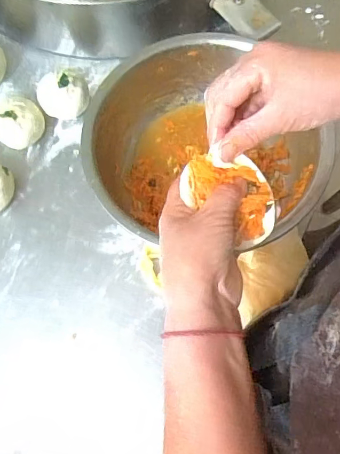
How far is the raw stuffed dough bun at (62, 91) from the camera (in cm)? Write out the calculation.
Edge pixels: (36, 95), (89, 95)
True span ≈ 6.5 cm
Span in the image = 89 - 36 = 53 px
Focal length ≈ 420 px
Depth = focal length · true span / span in the image = 420 · 6.5 / 53 = 51.5 cm
